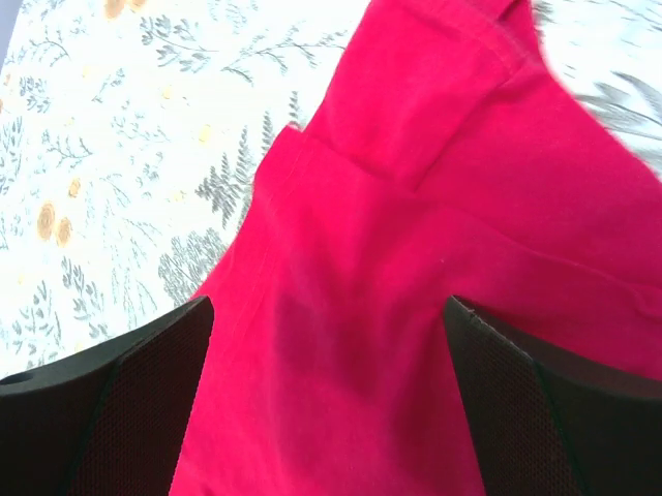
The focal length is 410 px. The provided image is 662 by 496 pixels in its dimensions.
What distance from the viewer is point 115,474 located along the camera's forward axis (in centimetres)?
8.3

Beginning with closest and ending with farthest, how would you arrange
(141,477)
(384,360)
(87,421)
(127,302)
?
(87,421), (141,477), (384,360), (127,302)

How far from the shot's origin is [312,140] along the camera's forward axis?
19.6 centimetres

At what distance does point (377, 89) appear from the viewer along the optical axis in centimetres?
17.8

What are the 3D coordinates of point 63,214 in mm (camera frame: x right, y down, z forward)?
(-230, -33, 345)

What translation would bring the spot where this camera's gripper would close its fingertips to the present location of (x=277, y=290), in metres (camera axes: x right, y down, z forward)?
(-0.024, -0.001, 0.042)

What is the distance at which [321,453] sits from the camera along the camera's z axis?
16.6 centimetres

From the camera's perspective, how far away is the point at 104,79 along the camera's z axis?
0.329 meters

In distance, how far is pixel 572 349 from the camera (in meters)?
0.123

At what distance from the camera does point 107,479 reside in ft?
0.264

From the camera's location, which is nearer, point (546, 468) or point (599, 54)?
point (546, 468)

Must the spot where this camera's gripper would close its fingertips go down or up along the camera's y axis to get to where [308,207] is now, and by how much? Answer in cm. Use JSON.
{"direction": "up", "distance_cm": 4.0}

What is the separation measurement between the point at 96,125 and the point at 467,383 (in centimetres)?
34.2

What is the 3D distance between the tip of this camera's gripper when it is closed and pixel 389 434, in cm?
5.4

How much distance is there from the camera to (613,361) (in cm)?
11.7

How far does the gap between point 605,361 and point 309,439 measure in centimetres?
11.3

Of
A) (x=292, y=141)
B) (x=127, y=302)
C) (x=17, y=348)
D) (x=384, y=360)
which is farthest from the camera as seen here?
(x=17, y=348)

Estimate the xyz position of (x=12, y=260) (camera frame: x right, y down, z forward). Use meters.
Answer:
(-0.314, 0.008, 0.396)

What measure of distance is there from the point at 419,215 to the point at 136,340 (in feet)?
0.348

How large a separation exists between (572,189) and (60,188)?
38.9 cm

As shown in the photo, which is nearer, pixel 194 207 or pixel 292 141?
pixel 292 141

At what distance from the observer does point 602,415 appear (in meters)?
0.062

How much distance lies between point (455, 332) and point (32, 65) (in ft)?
1.680

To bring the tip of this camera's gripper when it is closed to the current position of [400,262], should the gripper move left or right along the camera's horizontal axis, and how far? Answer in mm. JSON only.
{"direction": "right", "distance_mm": 28}

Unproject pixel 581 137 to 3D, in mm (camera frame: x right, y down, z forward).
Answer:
(81, -37, 131)

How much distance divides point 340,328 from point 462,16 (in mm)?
135
